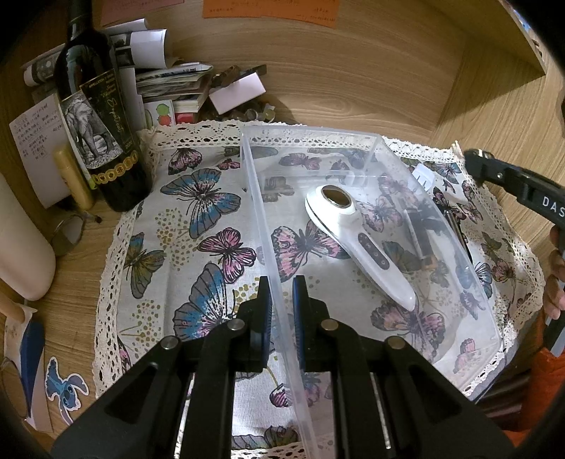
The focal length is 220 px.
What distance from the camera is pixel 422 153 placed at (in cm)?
35.8

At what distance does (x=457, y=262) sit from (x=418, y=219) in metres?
0.06

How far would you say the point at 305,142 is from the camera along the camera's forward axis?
0.714 ft

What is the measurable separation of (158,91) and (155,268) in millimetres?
192

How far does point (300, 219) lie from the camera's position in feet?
0.74

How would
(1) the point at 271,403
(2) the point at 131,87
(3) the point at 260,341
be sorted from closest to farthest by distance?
1. (3) the point at 260,341
2. (1) the point at 271,403
3. (2) the point at 131,87

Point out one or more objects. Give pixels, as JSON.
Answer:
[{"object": "clear bin", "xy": [441, 226]}]

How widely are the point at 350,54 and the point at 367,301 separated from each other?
379 millimetres

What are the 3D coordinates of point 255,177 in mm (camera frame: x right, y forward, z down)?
(-19, 145, -35)

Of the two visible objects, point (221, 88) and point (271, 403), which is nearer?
point (271, 403)

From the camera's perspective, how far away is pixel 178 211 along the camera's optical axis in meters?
0.21

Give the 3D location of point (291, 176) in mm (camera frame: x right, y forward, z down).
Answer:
(11, 257, -63)

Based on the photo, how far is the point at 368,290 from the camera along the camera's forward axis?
0.18 metres

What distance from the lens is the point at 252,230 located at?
20.9 cm

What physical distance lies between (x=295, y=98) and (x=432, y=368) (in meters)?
0.40

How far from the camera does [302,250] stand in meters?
0.20

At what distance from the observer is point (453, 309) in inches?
6.81

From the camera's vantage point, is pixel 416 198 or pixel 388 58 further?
pixel 388 58
